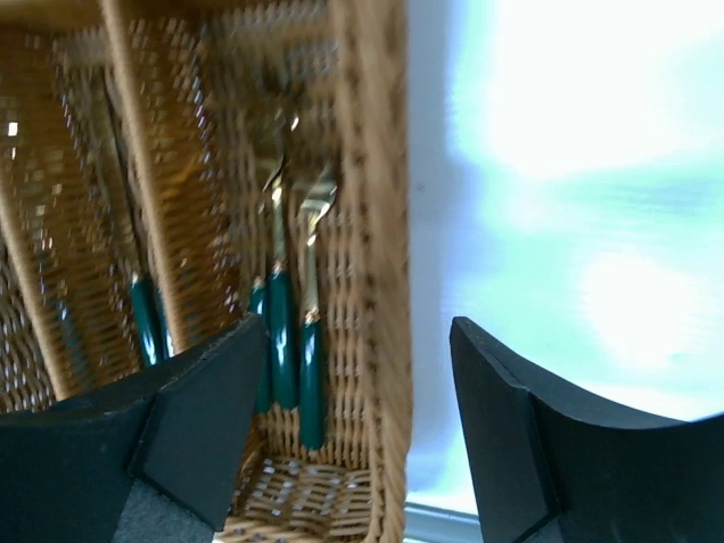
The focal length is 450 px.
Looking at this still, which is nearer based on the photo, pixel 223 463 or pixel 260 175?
pixel 223 463

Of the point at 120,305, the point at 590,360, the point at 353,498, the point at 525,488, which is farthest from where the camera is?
the point at 120,305

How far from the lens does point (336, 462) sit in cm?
27.2

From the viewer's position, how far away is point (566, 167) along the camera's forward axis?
187 millimetres

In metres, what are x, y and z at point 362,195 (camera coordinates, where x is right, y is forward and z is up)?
(0.000, 0.155, 0.026)

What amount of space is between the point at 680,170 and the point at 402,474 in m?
0.172

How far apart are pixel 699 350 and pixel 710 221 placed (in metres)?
0.059

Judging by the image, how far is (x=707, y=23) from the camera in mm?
157

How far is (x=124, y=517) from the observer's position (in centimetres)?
7.1

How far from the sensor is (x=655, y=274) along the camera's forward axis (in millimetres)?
190

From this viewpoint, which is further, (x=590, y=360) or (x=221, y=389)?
(x=590, y=360)

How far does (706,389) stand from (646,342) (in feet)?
0.116

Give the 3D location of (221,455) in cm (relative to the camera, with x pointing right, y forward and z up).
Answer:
(-3.4, 10.9, -4.5)

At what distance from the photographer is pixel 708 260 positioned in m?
0.182

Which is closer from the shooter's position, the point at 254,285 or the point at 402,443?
the point at 402,443

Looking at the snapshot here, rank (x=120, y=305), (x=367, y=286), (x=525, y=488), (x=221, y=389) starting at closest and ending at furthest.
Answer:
1. (x=525, y=488)
2. (x=221, y=389)
3. (x=367, y=286)
4. (x=120, y=305)

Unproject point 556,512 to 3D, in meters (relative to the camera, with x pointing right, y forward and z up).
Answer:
(0.029, 0.067, -0.037)

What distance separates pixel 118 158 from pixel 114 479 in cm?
22.7

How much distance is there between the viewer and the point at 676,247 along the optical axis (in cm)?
18.4

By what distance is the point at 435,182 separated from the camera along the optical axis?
206 millimetres

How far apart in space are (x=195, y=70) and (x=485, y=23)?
130 mm

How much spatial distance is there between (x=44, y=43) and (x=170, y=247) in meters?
0.126

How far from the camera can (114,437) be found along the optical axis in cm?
6.5
